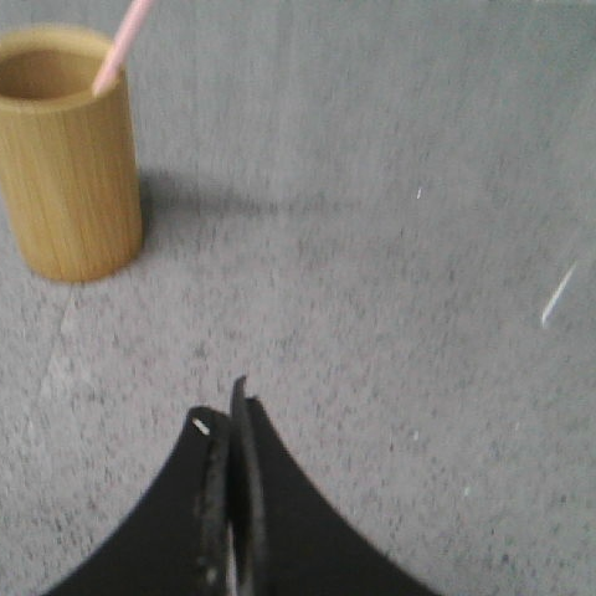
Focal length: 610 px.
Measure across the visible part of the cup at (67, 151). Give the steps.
Actual span ≈ 14.4 cm
Opposite edges: (27, 29), (107, 273)
Span in pixels = √((107 − 27)² + (273 − 29)²) = 257 px
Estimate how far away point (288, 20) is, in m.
0.616
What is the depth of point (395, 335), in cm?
35.8
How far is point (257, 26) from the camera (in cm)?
60.7
